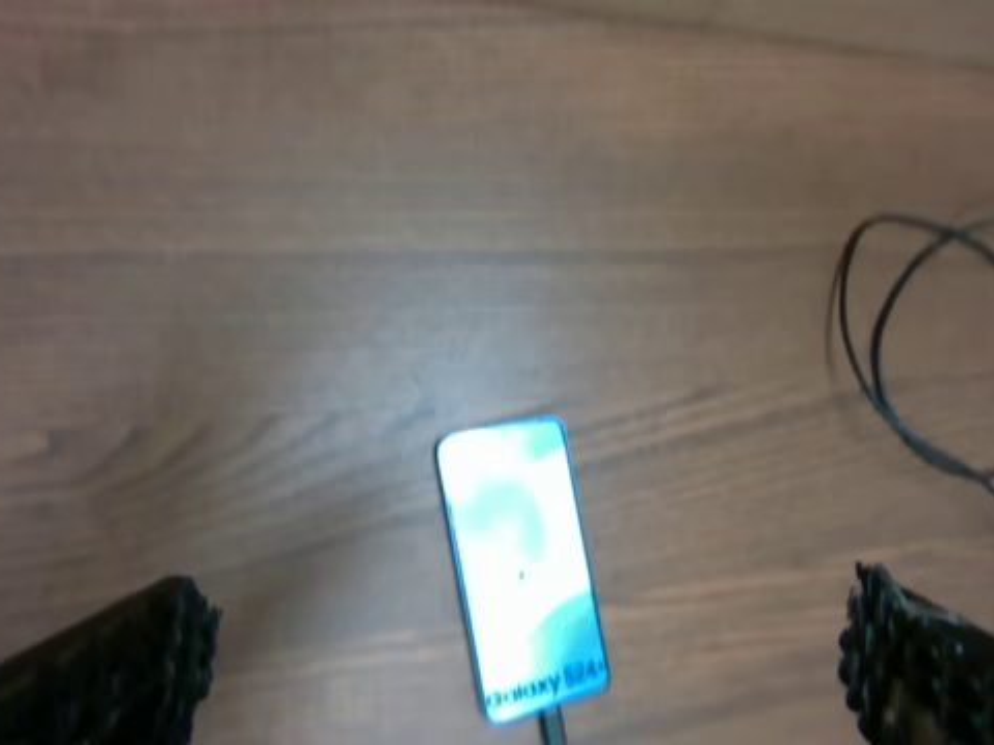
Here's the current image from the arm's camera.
<question>What's the left-right separation from the fingertips to the phone at <504, 462>? Report lengths in m.</question>
<answer>Left by 0.018 meters</answer>
<question>how far ahead of the gripper tips is the phone at <504, 462> along its axis
(A) 0.538 meters
(B) 1.175 meters
(C) 0.247 meters
(D) 0.113 meters</question>
<answer>(C)</answer>
